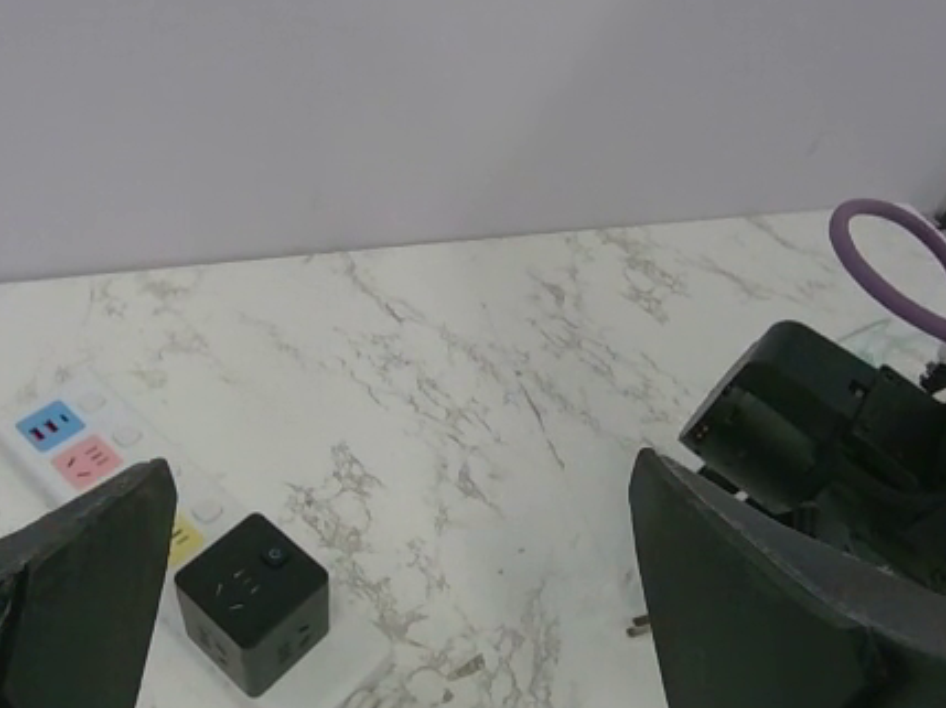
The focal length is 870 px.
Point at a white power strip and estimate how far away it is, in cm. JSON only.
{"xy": [76, 437], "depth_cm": 56.8}
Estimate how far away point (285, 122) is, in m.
0.68
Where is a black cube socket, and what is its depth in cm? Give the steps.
Location: (252, 596)
Edges: (203, 549), (306, 652)
Span in pixels = sqrt((306 - 203)^2 + (652 - 549)^2) = 146 px
Actual span: about 7.9 cm
Depth = focal length * actual span / span in pixels = 870 * 7.9 / 146 = 47.1 cm
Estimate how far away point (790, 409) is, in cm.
33.9
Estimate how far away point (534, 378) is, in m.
0.69
